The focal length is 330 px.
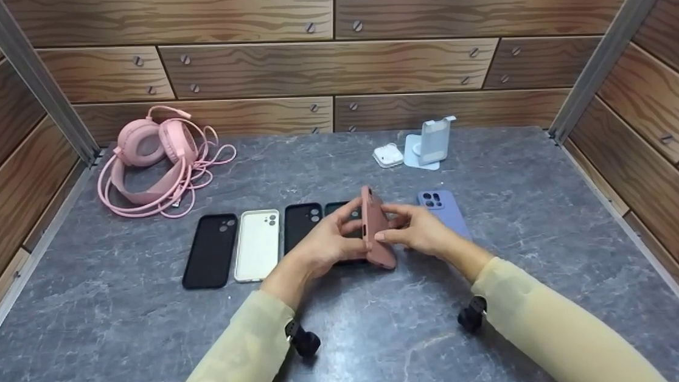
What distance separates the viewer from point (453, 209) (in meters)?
0.666

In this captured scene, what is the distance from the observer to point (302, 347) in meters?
0.456

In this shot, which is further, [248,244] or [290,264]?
[248,244]

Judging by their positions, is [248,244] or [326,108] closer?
[248,244]

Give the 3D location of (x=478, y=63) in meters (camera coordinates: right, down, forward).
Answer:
(0.310, -0.285, 0.737)

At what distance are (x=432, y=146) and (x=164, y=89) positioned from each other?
605 mm

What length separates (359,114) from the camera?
2.645 ft

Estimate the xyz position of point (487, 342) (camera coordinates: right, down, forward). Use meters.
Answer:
(0.225, 0.230, 0.509)

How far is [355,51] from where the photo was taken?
68.5cm

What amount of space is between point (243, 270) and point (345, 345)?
213 mm

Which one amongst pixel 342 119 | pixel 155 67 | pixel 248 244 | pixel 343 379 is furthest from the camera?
pixel 342 119

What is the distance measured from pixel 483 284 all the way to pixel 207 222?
491 mm

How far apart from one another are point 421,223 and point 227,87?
0.507 m

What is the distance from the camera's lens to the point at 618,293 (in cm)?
56.9

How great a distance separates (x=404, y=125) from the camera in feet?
2.779

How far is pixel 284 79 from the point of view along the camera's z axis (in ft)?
2.362

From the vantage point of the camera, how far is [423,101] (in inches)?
31.35

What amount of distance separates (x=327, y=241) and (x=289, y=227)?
0.518 feet

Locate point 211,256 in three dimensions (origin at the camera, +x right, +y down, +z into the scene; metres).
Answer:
(-0.228, 0.117, 0.587)

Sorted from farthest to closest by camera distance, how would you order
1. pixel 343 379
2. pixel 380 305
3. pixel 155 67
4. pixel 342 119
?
pixel 342 119 > pixel 155 67 > pixel 380 305 > pixel 343 379

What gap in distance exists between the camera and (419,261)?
0.595 m

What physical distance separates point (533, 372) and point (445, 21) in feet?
2.069

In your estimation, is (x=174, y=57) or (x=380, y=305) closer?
(x=380, y=305)
